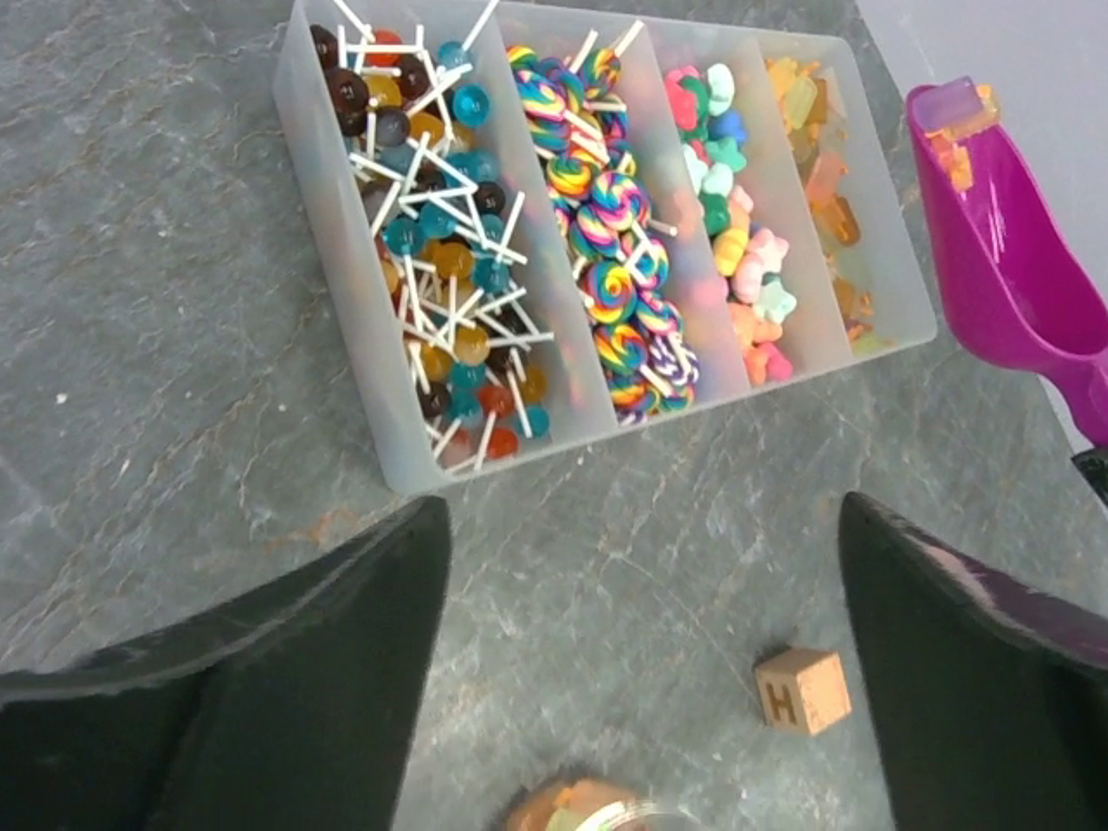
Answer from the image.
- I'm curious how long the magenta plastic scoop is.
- 15.5 centimeters, roughly.
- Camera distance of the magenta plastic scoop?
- Depth: 30.0 centimeters.
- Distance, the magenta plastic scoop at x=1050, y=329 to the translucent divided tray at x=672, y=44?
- roughly 20.8 centimeters
